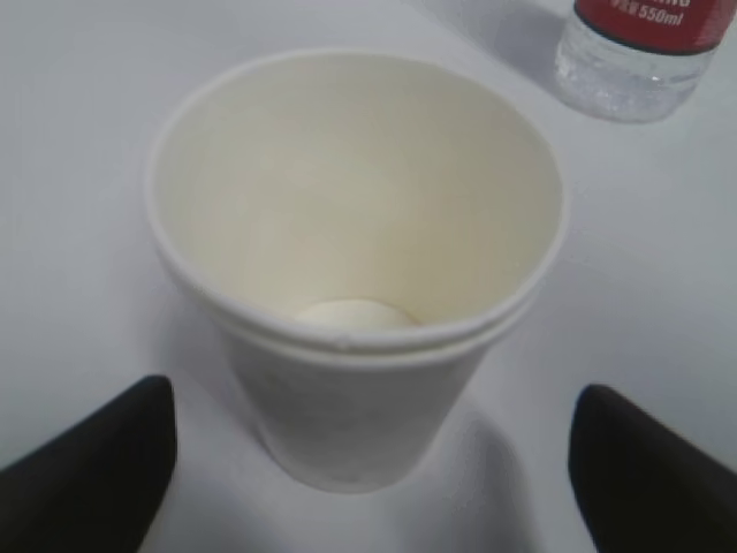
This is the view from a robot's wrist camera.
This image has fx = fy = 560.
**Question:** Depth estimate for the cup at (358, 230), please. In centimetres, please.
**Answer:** Roughly 15.3cm.

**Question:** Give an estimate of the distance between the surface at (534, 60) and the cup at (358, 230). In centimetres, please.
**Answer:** Roughly 18.2cm.

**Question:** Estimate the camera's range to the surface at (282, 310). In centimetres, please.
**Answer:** Roughly 16.7cm.

